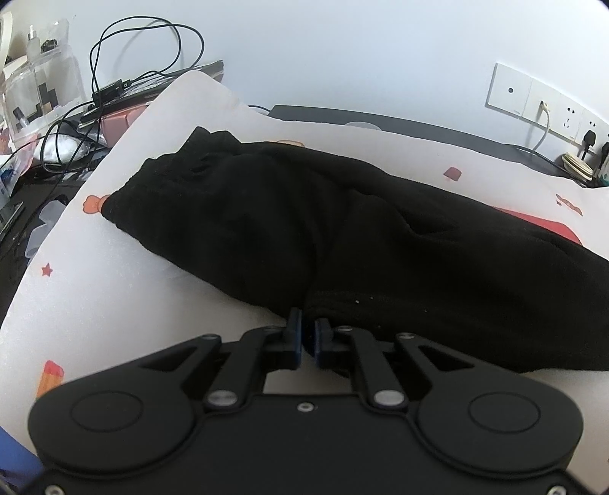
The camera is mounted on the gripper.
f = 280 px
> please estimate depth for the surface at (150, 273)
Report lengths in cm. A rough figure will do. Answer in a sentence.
The camera sees the surface at (150, 273) at a depth of 20 centimeters.
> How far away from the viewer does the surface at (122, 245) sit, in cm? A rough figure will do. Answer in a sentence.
Measured from the camera, the surface at (122, 245) is 21 centimeters away.
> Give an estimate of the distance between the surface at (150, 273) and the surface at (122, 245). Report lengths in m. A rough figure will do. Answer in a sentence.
Taking depth into account, the surface at (150, 273) and the surface at (122, 245) are 0.05 meters apart.
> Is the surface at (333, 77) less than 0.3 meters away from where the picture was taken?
nope
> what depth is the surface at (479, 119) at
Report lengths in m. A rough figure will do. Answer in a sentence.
Seen from the camera, the surface at (479, 119) lies at a depth of 0.42 meters.
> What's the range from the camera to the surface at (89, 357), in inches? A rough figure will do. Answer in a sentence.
The surface at (89, 357) is at a depth of 6 inches.
